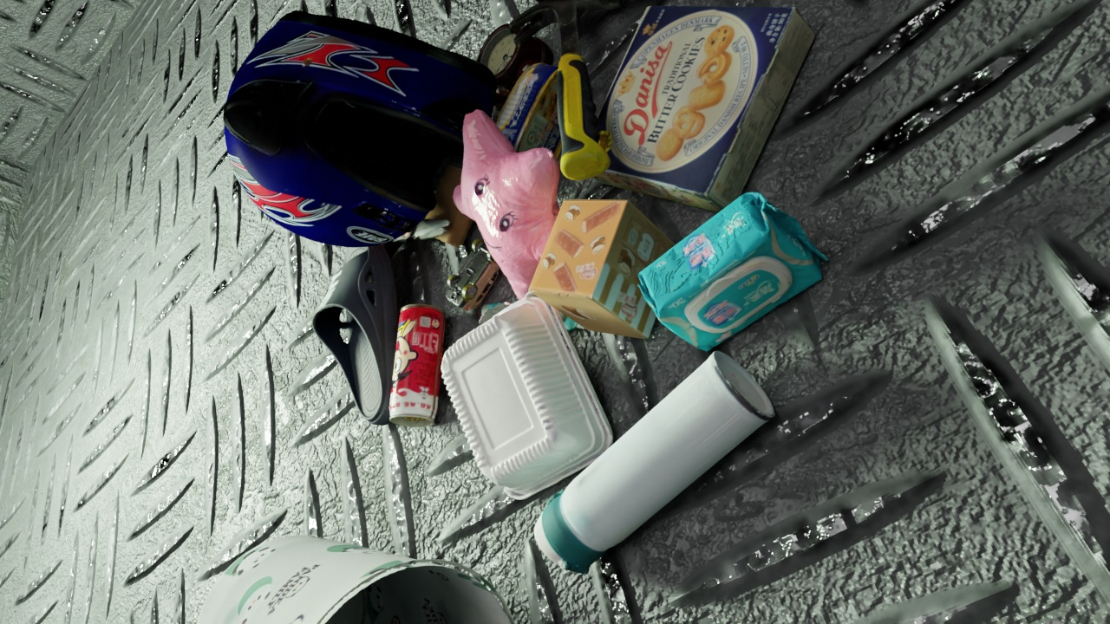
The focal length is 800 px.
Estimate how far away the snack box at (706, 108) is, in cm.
75.6
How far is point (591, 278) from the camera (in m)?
0.682
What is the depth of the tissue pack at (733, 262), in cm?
63.3
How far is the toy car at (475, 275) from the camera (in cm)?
90.1
